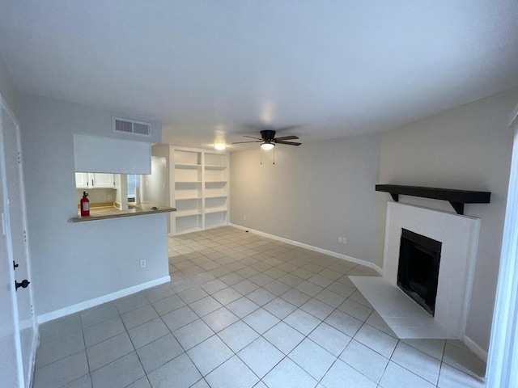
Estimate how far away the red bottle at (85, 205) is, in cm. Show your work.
Opposite edges: (83, 191), (85, 216)
True span ≈ 31.1 cm
Span in the image = sqrt((85 - 83)^2 + (216 - 191)^2) = 25 px
Focal length ≈ 210 px
Depth = focal length * true span / span in the image = 210 * 31.1 / 25 = 261.2 cm
